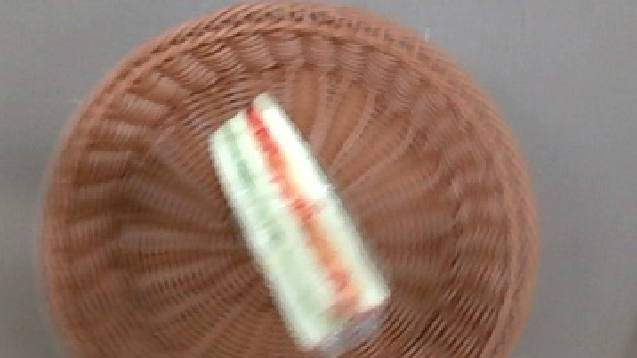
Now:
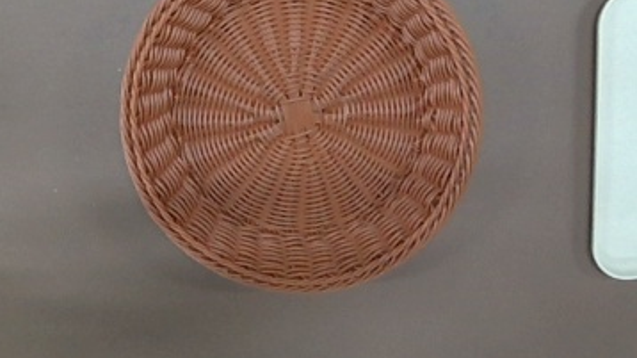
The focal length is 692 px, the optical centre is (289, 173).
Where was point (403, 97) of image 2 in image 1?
[425, 260]
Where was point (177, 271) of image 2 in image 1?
out of view
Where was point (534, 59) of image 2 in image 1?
[600, 268]
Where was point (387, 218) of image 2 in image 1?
out of view
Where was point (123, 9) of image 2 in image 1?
[110, 28]
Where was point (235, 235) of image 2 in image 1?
out of view
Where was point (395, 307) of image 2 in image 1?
out of view
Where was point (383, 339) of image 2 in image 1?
out of view
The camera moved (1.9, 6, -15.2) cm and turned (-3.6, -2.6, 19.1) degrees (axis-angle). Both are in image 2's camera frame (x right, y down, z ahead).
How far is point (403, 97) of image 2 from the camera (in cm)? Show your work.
Same point in image 1: (425, 260)
Lens distortion: small
Without the rotation = (425, 260) rotated by (3.6, 2.6, -19.1) degrees = (471, 163)
Shift in x = 471 − 403 = 68 px
Pixels from centre = 471 − 289 = 182 px
Depth = (focal length × move right − pixels from centre × move ahead) ÷ shift = (692 × 1.9 − 182 × (-15.2)) ÷ 68 = (1314.8 − (-2766.4)) ÷ 68 = 4081.2 ÷ 68 = 60.0 cm
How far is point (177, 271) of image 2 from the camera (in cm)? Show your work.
Same point in image 1: out of view, so can't triangulate
Estimated depth ≈ 64.4 cm
